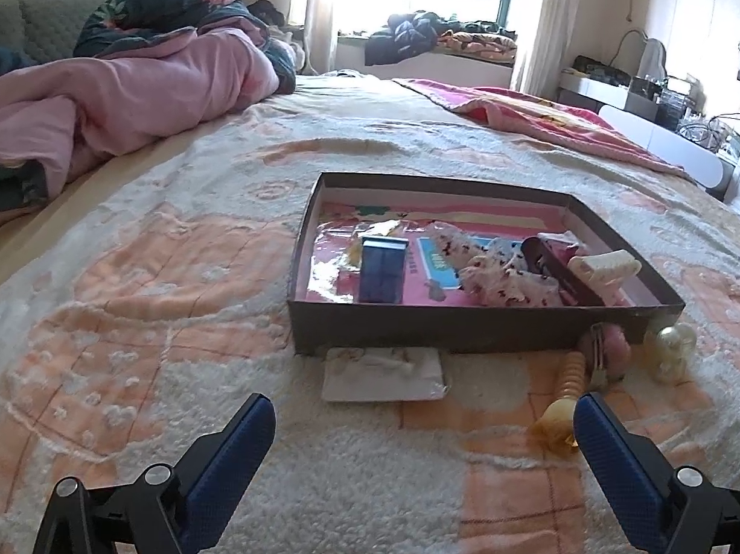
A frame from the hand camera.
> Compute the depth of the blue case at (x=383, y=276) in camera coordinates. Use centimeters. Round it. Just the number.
25
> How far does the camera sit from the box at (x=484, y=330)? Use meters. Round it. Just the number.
0.22
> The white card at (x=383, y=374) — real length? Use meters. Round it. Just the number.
0.07
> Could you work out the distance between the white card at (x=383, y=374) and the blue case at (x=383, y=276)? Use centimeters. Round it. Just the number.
8
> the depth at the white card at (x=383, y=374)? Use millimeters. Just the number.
198
